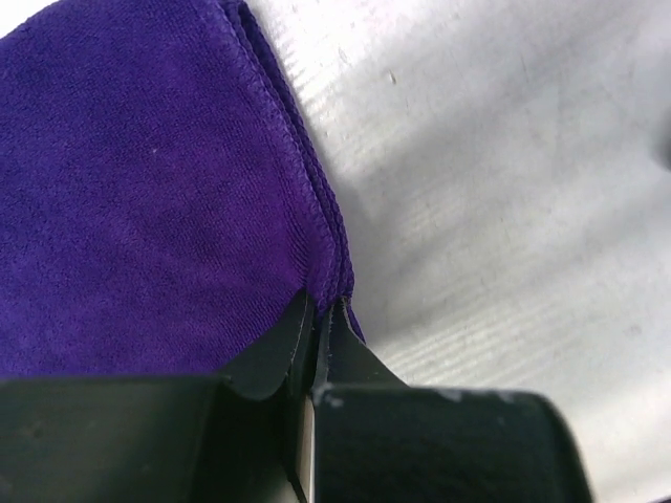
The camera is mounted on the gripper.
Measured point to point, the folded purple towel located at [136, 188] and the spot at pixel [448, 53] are 11 cm apart.
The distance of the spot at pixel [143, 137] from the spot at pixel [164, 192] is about 2 cm.
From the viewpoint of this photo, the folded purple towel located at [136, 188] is 14 cm away.
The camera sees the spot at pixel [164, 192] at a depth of 14 cm.
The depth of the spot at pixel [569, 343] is 16 cm.
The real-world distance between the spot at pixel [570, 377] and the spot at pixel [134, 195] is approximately 18 cm.
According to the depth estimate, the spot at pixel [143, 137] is 14 cm from the camera.
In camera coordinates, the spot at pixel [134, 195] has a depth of 14 cm.
